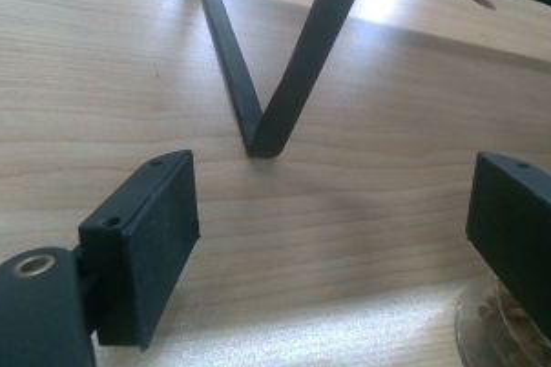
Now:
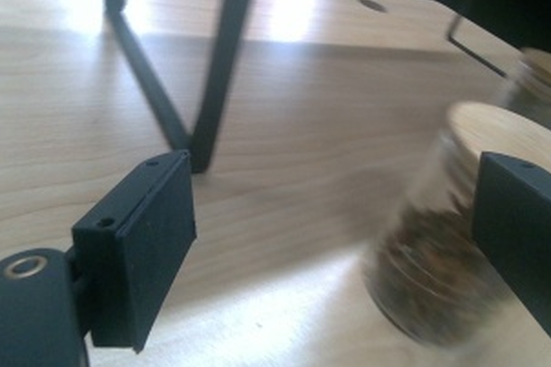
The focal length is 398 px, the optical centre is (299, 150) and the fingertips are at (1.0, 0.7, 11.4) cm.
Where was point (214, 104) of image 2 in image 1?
[299, 79]
